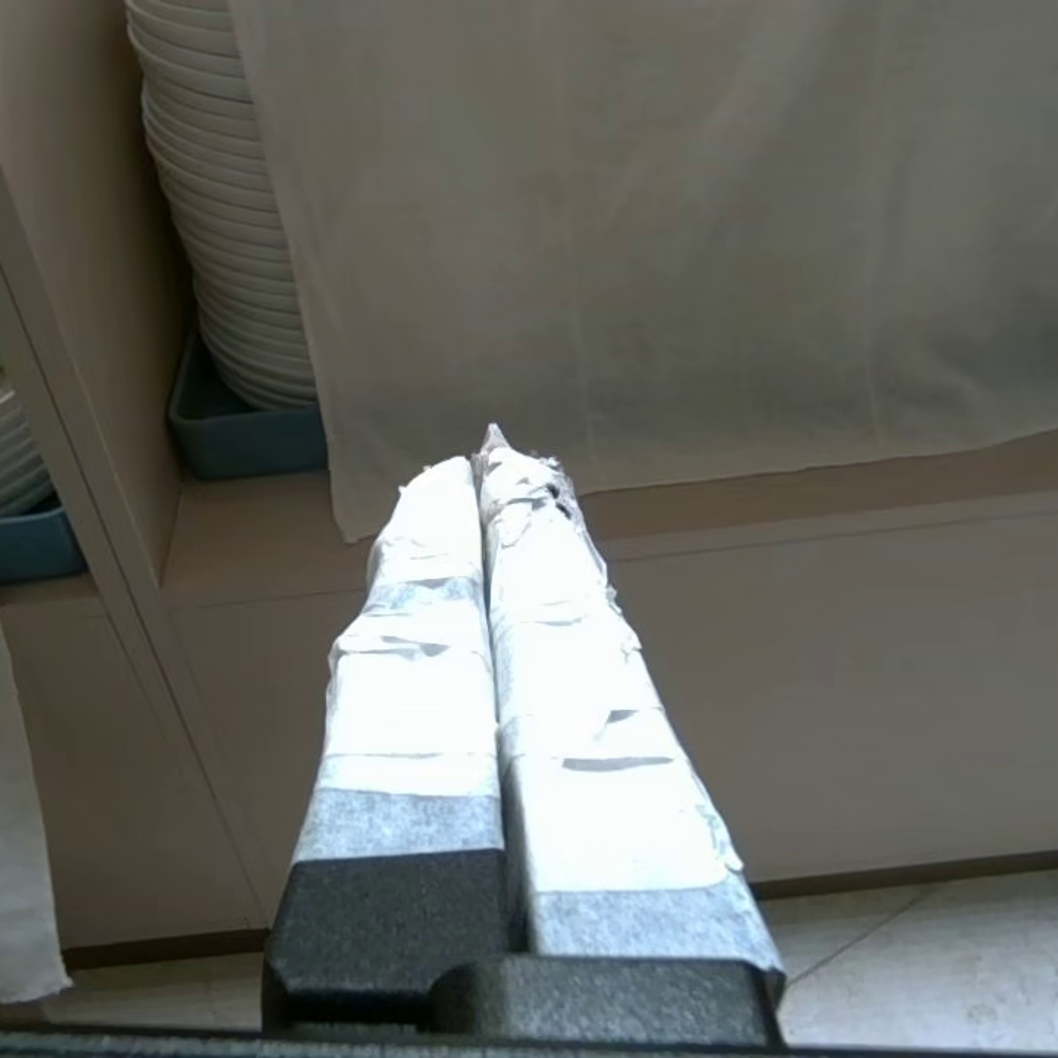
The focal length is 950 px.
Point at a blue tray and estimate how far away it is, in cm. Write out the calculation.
Pixel: (243, 443)
Edges: (174, 387), (300, 471)
Size in the image = √((300 - 174)² + (471 - 387)²) = 151 px
Real size ≈ 8.5 cm
Distance = focal length · real size / size in the image = 950 · 8.5 / 151 = 53.5 cm
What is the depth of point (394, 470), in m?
0.509
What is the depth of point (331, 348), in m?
0.486
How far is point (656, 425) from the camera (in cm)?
50.0
